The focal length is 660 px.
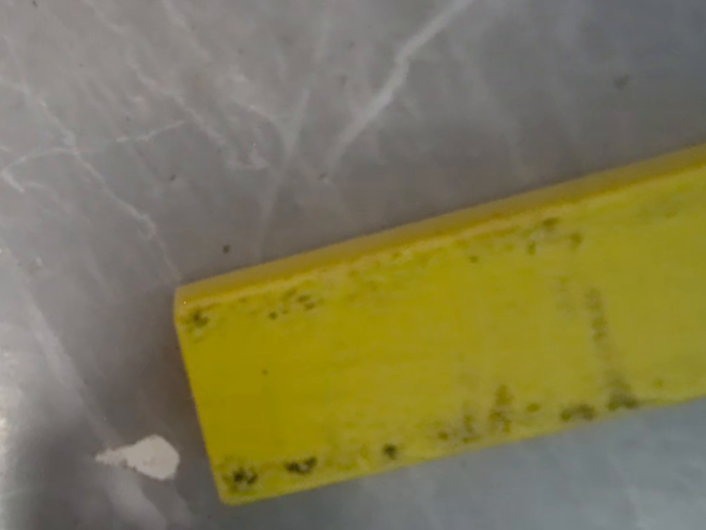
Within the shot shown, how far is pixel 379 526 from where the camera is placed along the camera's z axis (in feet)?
0.39

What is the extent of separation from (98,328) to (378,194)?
48 millimetres

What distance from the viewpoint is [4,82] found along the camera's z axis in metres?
0.09

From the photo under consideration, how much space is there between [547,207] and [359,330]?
1.14 inches

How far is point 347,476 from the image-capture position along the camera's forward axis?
101 millimetres

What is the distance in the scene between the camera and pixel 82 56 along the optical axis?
9.3 centimetres

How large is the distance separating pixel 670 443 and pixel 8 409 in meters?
0.11

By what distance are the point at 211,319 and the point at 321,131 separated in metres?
0.03

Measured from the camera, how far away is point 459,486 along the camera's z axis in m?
0.12

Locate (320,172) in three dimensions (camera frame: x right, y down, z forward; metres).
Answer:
(-0.006, -0.013, 0.106)

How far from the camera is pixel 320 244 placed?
0.11 meters

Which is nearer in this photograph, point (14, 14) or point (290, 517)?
point (14, 14)

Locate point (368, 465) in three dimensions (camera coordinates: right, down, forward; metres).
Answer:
(0.001, 0.027, 0.102)

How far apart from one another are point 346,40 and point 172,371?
0.179 ft

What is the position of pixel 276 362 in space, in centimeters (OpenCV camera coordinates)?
(-1.1, 1.3, 9.5)

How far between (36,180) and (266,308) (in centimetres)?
4.0

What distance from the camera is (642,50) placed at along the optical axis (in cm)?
11.5

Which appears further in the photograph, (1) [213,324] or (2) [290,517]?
(2) [290,517]

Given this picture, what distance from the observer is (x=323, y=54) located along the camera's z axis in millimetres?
103

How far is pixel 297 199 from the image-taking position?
0.11 metres
